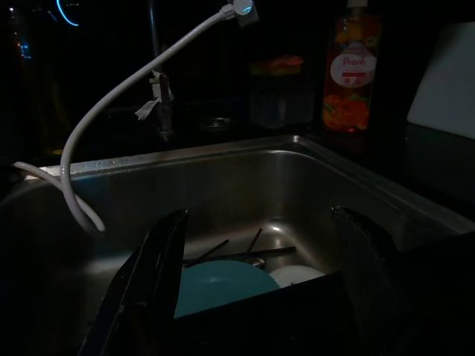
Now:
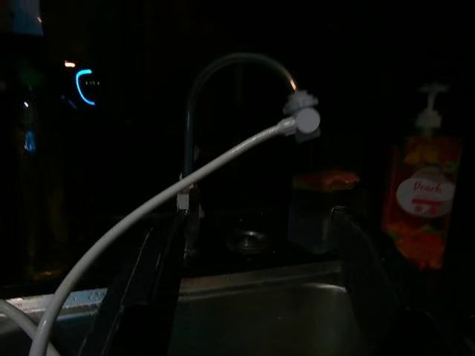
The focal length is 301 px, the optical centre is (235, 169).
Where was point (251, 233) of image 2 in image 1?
[219, 118]
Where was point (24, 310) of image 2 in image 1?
[50, 174]
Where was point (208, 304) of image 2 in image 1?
[185, 167]
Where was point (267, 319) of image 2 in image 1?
[233, 178]
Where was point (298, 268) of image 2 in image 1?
[257, 140]
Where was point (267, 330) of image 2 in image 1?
[234, 186]
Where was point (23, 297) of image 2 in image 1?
[47, 166]
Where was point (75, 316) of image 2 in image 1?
[86, 177]
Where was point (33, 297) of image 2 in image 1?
[54, 166]
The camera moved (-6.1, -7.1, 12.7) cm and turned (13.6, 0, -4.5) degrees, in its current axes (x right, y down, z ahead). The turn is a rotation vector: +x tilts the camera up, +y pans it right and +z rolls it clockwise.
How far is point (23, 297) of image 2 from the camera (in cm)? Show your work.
Match in image 1: (47, 166)
Lens distortion: small
With the camera's turn undone = (47, 166) rotated by (-13.6, 0, 4.5) degrees = (41, 223)
Parallax in y = 223 − 297 = -74 px
Pixels from centre = 223 − 169 = 54 px
Depth = (focal length × move down − pixels from centre × move ahead) ÷ parallax = (301 × (-7.1) − 54 × 12.7) ÷ (-74) = (-2137.1 − 685.8) ÷ (-74) = -2822.9 ÷ (-74) = 38.1 cm
